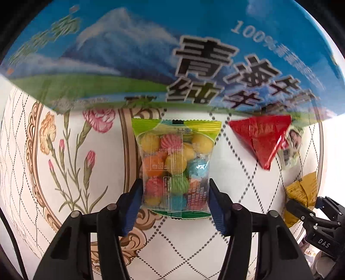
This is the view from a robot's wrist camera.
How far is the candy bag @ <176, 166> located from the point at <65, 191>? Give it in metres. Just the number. 0.117
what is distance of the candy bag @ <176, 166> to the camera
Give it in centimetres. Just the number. 9.4
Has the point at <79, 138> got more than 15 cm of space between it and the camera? no
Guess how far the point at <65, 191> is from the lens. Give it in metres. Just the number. 0.097
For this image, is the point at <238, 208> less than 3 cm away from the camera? no
